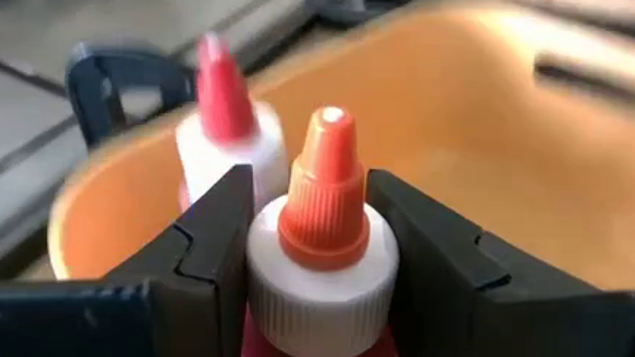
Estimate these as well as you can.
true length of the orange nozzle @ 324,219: 2.6 cm
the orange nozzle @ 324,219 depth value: 7.3 cm
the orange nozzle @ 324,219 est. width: 1.1 cm
